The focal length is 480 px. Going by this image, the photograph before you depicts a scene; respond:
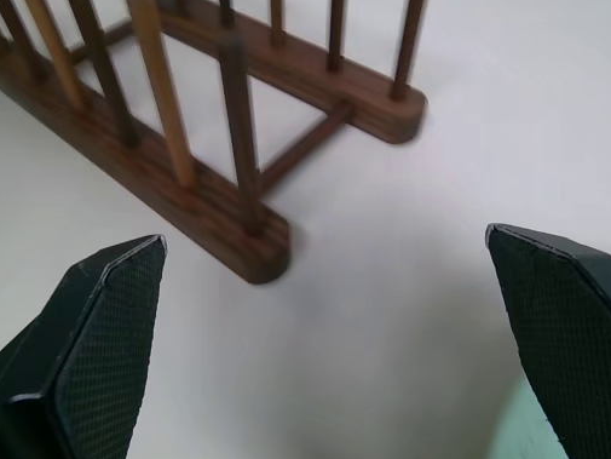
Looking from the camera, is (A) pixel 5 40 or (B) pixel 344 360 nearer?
(B) pixel 344 360

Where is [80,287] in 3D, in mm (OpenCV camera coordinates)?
(-34, 9, 71)

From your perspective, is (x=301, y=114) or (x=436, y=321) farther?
(x=301, y=114)

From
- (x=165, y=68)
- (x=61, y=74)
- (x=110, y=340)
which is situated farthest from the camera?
(x=61, y=74)

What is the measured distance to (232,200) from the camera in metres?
0.194

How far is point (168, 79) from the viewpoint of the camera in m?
0.154

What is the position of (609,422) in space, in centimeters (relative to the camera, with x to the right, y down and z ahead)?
(4.2, 2.7, 6.9)

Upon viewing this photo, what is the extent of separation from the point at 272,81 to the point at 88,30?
0.109m

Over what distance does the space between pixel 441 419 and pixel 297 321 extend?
0.057m

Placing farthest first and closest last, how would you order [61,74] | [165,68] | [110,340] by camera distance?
[61,74], [165,68], [110,340]

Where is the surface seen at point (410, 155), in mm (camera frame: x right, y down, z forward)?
(49, -34, 224)

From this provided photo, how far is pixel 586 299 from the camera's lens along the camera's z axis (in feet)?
0.239

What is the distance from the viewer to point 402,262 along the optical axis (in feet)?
0.625

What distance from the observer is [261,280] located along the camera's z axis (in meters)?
0.184

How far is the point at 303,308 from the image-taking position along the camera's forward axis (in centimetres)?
17.9

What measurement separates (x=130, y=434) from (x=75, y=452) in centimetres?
1.7

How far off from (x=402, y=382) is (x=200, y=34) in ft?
0.736

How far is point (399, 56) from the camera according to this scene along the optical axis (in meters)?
0.217

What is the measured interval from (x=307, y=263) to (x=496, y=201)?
0.085 meters

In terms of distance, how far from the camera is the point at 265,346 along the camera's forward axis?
0.169 metres

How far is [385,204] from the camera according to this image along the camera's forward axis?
20.7 centimetres

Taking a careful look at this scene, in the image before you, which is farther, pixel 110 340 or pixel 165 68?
pixel 165 68
